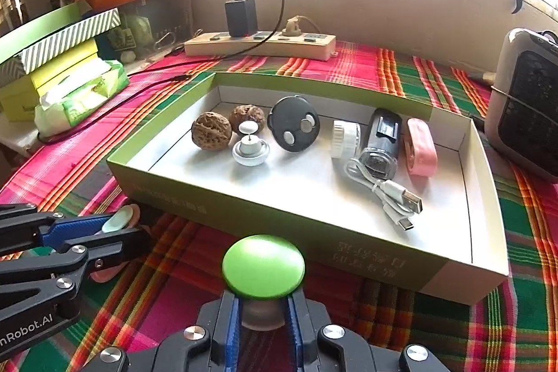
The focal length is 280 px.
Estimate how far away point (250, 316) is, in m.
0.105
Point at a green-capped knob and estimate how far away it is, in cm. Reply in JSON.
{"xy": [263, 266], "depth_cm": 10.6}
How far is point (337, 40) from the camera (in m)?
0.422
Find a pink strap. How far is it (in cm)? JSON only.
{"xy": [419, 146], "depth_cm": 16.1}
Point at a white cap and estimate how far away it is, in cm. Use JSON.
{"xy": [343, 139], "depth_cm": 17.1}
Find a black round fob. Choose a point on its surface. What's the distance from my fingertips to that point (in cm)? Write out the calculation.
Where the fingertips would meet: at (261, 286), depth: about 12.9 cm
Black round fob: at (292, 123), depth: about 19.0 cm
Forward = object depth - fingertip depth = 19.0 - 12.9 = 6.1 cm
Right of the fingertips: about 2.3 cm
Down from the fingertips: about -9.9 cm
Distance = sqrt(forward^2 + right^2 + down^2) = sqrt(6.1^2 + 2.3^2 + (-9.9)^2) = 11.9 cm
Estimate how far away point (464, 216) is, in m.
0.146
